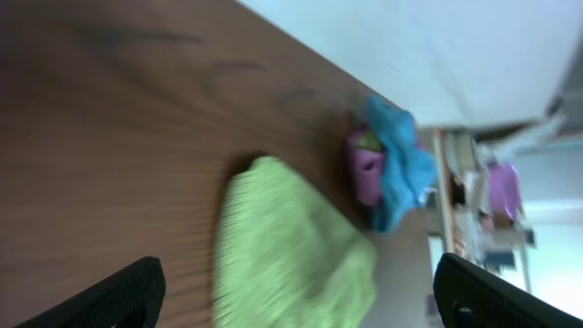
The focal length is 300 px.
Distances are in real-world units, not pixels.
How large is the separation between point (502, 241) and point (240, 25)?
175.7 cm

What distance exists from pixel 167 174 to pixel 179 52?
109mm

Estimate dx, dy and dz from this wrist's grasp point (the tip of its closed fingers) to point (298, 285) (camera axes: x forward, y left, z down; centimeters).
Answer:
(25.4, -0.7, 11.0)

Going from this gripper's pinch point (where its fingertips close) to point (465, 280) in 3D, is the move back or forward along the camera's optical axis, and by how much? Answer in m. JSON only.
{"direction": "back", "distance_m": 0.017}

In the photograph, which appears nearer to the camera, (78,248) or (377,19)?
(78,248)

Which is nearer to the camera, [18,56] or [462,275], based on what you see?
[462,275]

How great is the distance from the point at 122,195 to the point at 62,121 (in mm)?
59

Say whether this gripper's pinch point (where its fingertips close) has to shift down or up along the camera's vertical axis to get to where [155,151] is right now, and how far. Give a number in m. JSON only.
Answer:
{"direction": "up", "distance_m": 0.044}

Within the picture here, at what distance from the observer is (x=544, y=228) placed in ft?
7.513

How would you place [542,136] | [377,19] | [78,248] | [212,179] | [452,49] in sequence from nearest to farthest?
[78,248] < [212,179] < [377,19] < [452,49] < [542,136]

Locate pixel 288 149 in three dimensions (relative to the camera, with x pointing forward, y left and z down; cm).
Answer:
(37.2, 0.7, -1.8)

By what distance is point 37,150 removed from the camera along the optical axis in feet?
0.561

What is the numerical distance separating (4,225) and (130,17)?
16.5cm

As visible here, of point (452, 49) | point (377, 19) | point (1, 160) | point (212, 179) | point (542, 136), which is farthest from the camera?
point (542, 136)

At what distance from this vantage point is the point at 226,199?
0.923 ft

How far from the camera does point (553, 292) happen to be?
2234 millimetres

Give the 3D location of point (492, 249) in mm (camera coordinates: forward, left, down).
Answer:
(1505, -1021, 436)

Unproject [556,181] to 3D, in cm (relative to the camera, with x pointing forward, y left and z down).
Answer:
(227.5, -204.2, 13.6)

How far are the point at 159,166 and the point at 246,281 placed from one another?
0.140m

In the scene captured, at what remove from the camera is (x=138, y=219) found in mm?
213

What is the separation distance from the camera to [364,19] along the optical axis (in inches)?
17.34

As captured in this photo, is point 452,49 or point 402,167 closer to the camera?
point 402,167

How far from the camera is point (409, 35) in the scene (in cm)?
50.4

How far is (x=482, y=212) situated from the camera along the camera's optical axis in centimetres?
161.9

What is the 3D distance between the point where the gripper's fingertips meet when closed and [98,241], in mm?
159

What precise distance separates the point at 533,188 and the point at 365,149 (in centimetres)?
261.6

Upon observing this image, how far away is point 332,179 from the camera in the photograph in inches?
17.84
